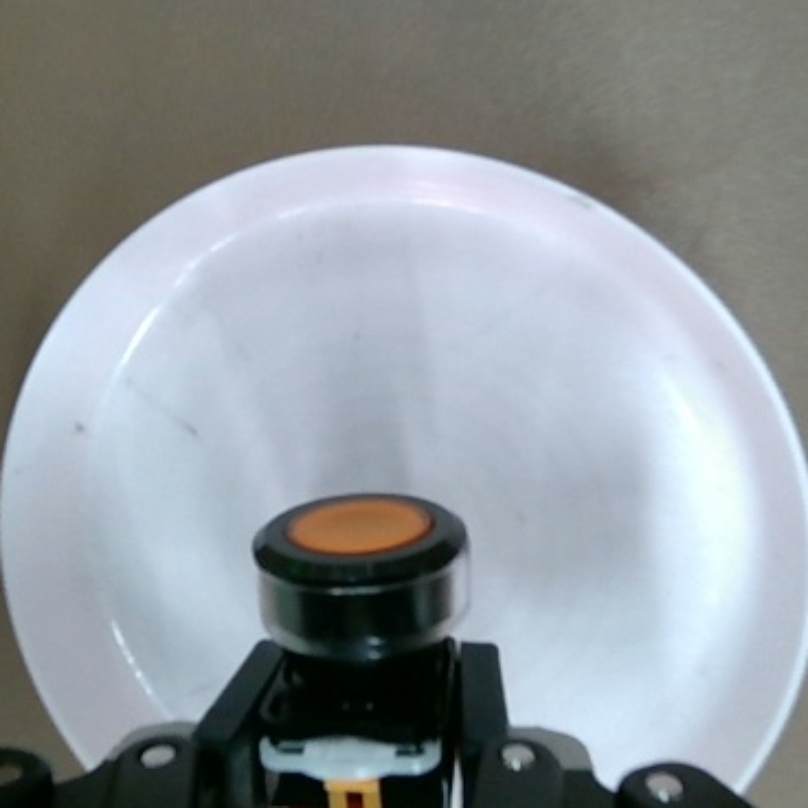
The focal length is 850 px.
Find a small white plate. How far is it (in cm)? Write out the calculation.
Pixel: (435, 326)
Edges: (7, 446), (807, 476)
Span in pixels = sqrt((807 - 7)^2 + (476 - 446)^2) = 801 px
Real span ≈ 18.1 cm
Distance = focal length * real span / span in pixels = 850 * 18.1 / 801 = 19.2 cm
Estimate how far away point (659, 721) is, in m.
0.200
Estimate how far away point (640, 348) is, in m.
0.188
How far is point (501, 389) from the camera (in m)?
0.196
